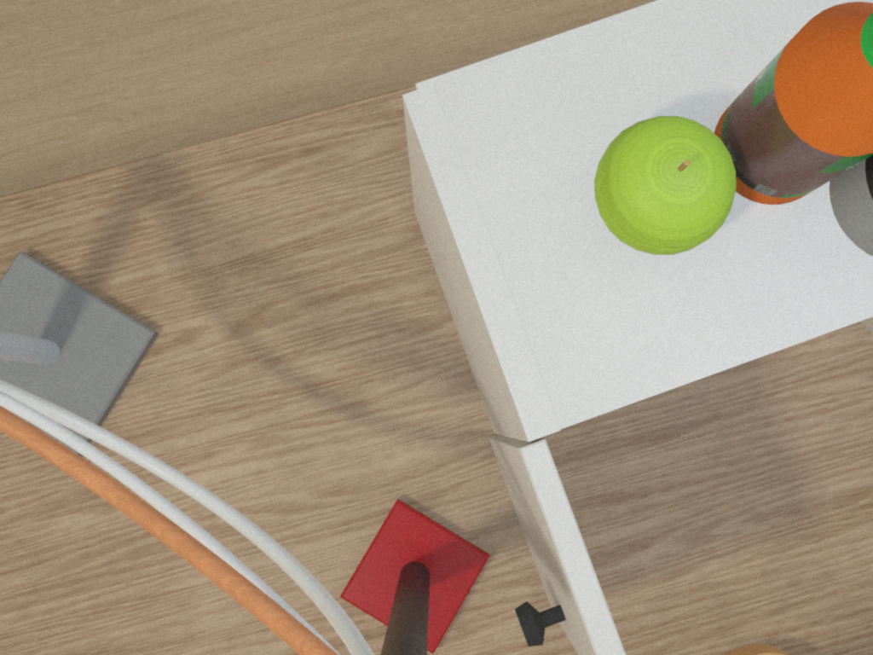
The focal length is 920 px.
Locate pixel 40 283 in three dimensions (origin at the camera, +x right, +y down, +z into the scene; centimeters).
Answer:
(-31.1, -3.4, 72.6)

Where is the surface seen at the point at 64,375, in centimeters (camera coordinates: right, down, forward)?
(-29.0, 3.7, 71.8)

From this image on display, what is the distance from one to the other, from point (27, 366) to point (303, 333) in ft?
0.705

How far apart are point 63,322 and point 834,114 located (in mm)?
580

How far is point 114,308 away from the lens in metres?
0.725

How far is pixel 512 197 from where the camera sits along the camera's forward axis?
471 millimetres

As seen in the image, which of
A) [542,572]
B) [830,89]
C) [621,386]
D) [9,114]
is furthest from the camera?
[9,114]

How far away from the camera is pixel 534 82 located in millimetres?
477

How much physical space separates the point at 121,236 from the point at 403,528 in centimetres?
32.4

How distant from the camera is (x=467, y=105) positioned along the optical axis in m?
0.476

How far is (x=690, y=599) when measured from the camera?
71.6 cm

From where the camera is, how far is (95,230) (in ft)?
2.444

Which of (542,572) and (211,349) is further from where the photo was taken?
(211,349)

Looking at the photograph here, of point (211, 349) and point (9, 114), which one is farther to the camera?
point (9, 114)

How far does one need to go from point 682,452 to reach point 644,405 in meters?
0.047

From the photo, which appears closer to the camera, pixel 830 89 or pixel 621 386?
pixel 830 89

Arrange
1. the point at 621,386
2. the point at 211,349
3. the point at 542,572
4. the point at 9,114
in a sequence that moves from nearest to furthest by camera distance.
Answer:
the point at 621,386 → the point at 542,572 → the point at 211,349 → the point at 9,114

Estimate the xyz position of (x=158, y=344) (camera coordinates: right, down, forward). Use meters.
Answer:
(-0.221, 0.013, 0.736)

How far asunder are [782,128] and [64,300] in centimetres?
55.4

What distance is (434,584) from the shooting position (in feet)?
2.305

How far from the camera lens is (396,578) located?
2.306 feet

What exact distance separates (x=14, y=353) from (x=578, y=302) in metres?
0.411

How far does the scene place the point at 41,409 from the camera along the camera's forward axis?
20.94 inches
